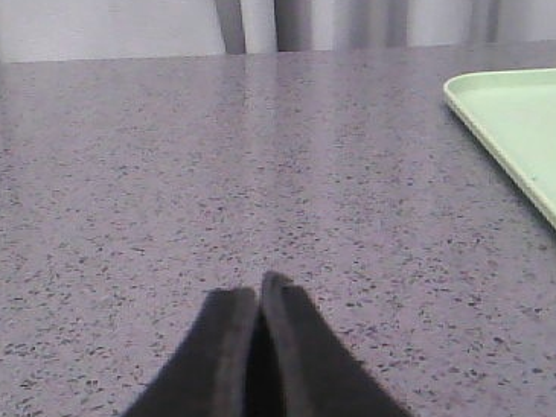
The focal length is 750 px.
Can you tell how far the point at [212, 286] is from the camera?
The image puts the point at [212, 286] at a depth of 11.8 inches.

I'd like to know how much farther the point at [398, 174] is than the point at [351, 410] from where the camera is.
From the viewpoint, the point at [398, 174] is farther than the point at [351, 410] by approximately 12.2 inches.

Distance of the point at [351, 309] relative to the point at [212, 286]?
Straight-line distance, the point at [212, 286] to the point at [351, 309]: 2.2 inches.

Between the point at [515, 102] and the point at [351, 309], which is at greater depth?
Of the point at [515, 102] and the point at [351, 309], the camera is farther from the point at [515, 102].

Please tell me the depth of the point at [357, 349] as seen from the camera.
In camera coordinates, the point at [357, 349] has a depth of 10.3 inches.

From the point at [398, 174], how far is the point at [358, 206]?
distance from the point at [398, 174] to the point at [358, 206] is roughly 1.7 inches

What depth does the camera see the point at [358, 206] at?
The estimated depth of the point at [358, 206] from the camera is 14.2 inches.

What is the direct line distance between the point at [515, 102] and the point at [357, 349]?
Taking depth into account, the point at [515, 102] and the point at [357, 349] are 11.1 inches apart.

